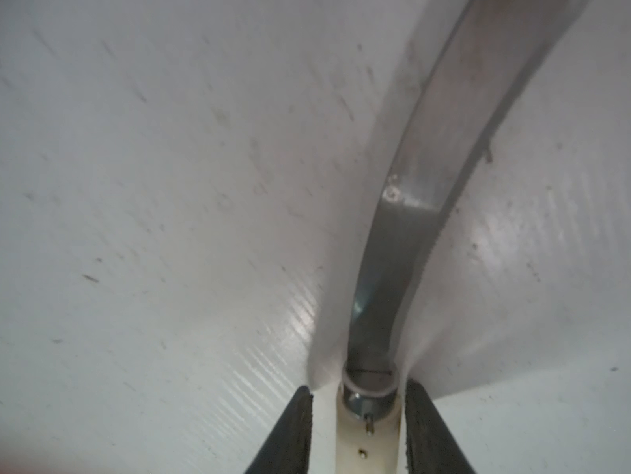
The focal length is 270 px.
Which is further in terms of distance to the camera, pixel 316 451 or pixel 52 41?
pixel 316 451

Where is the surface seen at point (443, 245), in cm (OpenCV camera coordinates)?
(3.1, 0.2, 6.3)

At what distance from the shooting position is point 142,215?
0.252 ft

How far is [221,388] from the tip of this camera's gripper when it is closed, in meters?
0.048

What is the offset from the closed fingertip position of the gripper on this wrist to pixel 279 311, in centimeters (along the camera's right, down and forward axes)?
(-2.2, -3.2, -1.1)

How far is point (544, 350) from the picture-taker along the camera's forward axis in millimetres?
69

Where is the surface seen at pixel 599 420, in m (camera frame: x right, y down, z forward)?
(0.090, 0.054, 0.076)

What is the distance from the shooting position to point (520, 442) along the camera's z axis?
0.085 m

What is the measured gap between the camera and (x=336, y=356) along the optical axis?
0.084 meters

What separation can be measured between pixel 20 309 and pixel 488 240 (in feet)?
0.500

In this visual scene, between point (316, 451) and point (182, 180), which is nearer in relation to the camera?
point (182, 180)

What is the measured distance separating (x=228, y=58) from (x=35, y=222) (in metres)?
0.075

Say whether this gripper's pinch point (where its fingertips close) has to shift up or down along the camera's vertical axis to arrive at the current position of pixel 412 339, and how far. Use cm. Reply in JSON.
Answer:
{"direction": "up", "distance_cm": 2.5}

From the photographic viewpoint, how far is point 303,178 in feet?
0.209

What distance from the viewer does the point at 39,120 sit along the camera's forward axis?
0.070m

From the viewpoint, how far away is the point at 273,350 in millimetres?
88

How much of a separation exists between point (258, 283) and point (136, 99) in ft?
0.166

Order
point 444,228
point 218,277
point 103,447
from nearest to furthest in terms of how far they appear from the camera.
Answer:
point 444,228
point 218,277
point 103,447

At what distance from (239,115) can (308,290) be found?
0.045 metres

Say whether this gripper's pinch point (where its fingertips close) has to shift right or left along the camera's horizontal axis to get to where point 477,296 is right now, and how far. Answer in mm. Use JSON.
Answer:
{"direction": "right", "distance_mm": 31}

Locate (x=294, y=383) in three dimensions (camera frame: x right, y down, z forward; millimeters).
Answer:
(-7, 48, 93)

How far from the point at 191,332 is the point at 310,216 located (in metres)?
0.060

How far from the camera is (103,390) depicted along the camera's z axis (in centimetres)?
11.6

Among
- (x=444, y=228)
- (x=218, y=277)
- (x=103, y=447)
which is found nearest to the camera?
(x=444, y=228)

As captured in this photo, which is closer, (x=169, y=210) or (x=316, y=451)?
(x=169, y=210)

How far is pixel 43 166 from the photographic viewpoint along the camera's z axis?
0.075 metres

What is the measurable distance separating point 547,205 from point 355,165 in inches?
1.70
